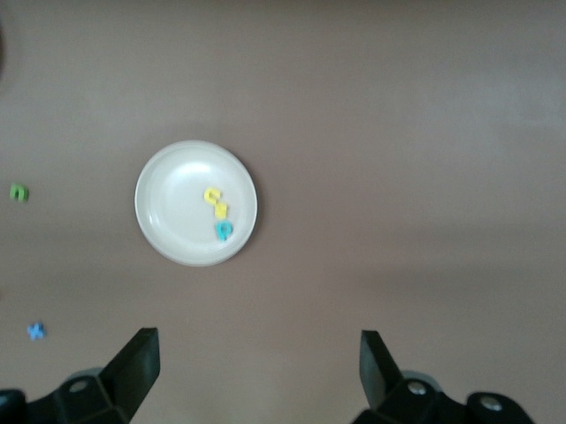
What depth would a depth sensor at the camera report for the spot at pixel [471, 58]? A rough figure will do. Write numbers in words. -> five hundred twenty-five millimetres
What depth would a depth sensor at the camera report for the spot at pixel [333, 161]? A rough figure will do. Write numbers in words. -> five hundred fifty-six millimetres
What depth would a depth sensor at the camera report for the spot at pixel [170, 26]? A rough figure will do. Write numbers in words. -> five hundred thirty millimetres
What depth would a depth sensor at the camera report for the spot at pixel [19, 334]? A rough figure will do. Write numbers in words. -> six hundred twenty-five millimetres
